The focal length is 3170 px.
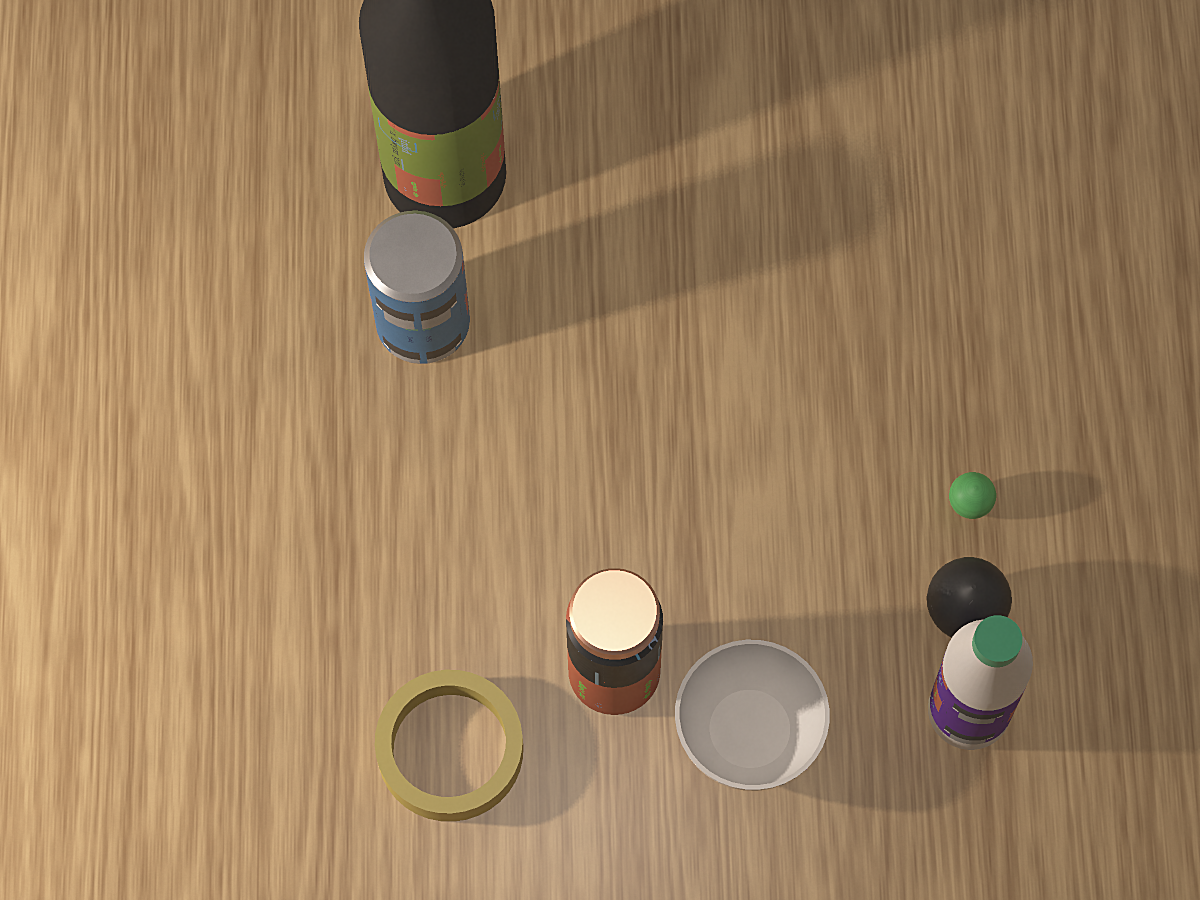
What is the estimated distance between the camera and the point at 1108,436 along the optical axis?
2.19 metres

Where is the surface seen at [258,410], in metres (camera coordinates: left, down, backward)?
(0.237, -0.027, -2.200)

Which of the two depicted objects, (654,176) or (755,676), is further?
(654,176)

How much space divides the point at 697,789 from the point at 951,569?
224mm

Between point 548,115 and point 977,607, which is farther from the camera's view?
point 548,115

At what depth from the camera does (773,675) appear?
6.950 ft

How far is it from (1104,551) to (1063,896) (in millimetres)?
242

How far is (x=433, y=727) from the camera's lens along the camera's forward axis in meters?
2.12

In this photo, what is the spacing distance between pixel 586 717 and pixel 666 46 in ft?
1.65

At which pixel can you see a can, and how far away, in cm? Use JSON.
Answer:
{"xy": [417, 286], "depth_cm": 209.8}

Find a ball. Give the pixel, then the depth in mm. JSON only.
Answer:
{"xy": [967, 594], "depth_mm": 2094}

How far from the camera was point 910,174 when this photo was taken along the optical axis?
2.26 metres

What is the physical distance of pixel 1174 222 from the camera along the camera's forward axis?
2245mm

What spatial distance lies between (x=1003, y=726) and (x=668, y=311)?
0.38 m

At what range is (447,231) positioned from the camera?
211.2 centimetres

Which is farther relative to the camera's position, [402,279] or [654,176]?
[654,176]

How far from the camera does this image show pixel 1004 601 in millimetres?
2103

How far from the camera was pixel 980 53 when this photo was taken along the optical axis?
2.29 metres

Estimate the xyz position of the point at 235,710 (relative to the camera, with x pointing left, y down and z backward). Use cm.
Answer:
(24.5, 17.5, -212.7)
